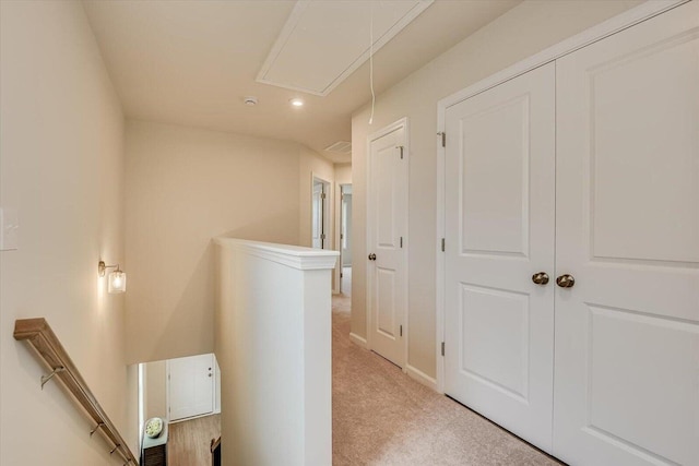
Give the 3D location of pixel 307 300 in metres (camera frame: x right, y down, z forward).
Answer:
(-0.17, 0.27, 1.31)

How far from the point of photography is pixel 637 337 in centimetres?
129

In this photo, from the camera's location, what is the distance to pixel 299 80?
257cm

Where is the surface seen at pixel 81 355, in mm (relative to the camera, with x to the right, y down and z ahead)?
(-1454, 664, 1785)

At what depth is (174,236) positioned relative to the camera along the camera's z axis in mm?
3816

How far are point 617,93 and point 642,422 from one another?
1.31 meters

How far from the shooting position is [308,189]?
480 cm

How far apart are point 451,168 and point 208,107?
97.6 inches

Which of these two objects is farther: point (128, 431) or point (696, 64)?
point (128, 431)

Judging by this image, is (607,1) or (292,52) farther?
(292,52)

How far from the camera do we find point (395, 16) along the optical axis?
1790 millimetres

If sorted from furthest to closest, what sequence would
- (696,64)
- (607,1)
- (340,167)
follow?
(340,167)
(607,1)
(696,64)

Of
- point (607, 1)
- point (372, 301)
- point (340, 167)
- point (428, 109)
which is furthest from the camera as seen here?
point (340, 167)

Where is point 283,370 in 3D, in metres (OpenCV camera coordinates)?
(-0.31, 0.65, 1.55)

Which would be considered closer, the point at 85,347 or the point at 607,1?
the point at 607,1

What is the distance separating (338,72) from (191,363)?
5814mm

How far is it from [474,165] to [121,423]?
3.72m

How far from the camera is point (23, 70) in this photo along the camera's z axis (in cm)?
108

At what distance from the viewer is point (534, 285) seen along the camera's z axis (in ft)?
5.40

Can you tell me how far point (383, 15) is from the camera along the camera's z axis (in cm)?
178

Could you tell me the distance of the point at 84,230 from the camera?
185 cm

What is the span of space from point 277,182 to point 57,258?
3.13 metres

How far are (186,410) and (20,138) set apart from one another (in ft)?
20.8
